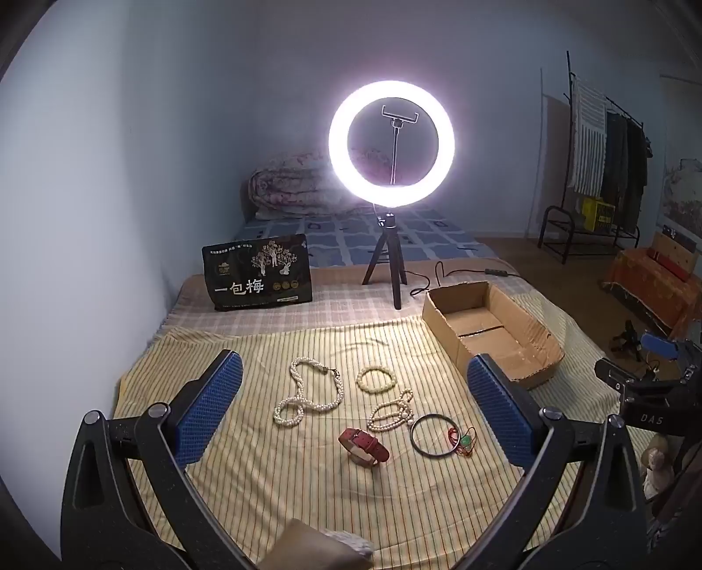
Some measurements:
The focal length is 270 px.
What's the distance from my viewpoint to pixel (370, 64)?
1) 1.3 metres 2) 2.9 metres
1)

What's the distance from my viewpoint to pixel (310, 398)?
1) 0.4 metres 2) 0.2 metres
1)

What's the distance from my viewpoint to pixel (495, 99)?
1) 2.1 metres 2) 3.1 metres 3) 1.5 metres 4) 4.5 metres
3)

